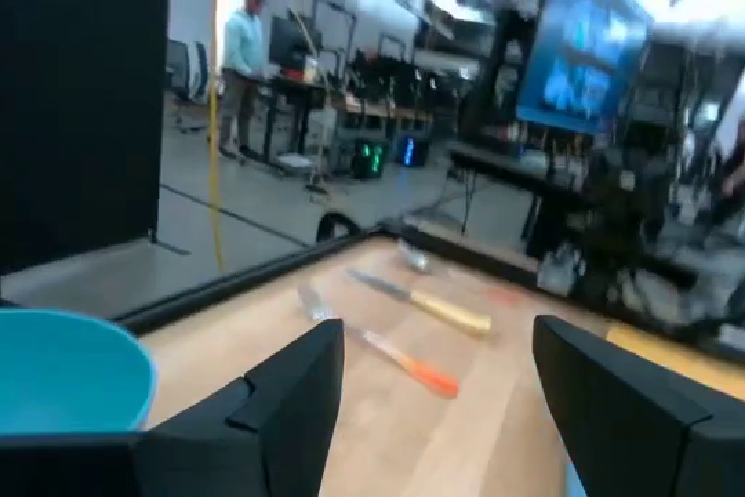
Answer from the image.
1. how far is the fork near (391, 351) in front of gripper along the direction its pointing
30.5 centimeters.
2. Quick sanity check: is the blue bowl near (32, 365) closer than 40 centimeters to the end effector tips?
Yes.
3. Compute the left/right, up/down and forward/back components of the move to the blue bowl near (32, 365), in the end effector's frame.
23.1 centimeters to the left, 10.0 centimeters down, 13.2 centimeters forward.
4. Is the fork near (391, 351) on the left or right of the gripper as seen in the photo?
Left.
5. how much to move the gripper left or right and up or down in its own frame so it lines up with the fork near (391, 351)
1.5 centimeters to the left, 19.9 centimeters down.
